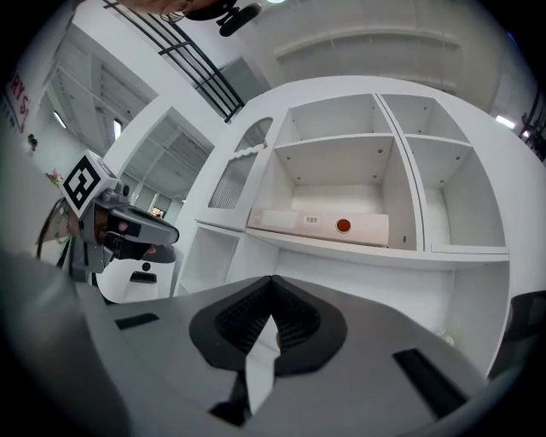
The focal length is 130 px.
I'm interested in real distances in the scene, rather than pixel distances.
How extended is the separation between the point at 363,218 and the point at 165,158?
325.4 centimetres

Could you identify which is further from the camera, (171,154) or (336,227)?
(171,154)

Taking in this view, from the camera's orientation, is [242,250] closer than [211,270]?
Yes

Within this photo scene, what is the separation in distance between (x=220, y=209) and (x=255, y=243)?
16.7 cm

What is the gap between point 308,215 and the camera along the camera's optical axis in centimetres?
26.7

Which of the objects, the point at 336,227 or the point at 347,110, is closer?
the point at 336,227

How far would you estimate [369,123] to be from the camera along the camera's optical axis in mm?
436

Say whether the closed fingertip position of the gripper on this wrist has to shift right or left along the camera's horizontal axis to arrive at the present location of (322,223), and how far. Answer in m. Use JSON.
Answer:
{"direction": "right", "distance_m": 0.103}

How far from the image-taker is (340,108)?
43.6 cm

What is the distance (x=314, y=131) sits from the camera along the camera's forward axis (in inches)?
23.14

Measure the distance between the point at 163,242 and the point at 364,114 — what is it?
31.39 inches

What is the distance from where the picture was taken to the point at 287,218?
0.945 feet

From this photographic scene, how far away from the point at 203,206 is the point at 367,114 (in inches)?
31.98

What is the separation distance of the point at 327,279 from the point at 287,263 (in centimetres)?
16.2

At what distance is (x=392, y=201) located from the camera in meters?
0.301

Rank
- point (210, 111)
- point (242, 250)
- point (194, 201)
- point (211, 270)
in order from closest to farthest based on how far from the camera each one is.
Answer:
point (242, 250)
point (211, 270)
point (194, 201)
point (210, 111)

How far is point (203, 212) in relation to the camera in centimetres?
46.9

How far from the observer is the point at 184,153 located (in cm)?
185.0

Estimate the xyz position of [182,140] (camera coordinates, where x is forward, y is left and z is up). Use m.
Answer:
(1.548, 1.381, 1.161)

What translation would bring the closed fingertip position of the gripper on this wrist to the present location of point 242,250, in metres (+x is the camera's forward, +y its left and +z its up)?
(0.233, 0.079, -0.038)

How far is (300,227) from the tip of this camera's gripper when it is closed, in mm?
176

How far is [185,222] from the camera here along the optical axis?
1050 mm

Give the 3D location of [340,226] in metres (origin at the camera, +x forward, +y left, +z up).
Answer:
(0.231, -0.127, -0.018)

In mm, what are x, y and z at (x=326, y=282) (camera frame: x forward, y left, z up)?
(403, -180, -226)

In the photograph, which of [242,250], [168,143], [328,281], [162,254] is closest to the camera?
[242,250]

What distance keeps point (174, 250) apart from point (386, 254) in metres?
1.082

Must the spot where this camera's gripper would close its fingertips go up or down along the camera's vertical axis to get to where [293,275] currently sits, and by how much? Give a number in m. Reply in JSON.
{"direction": "down", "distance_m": 0.168}
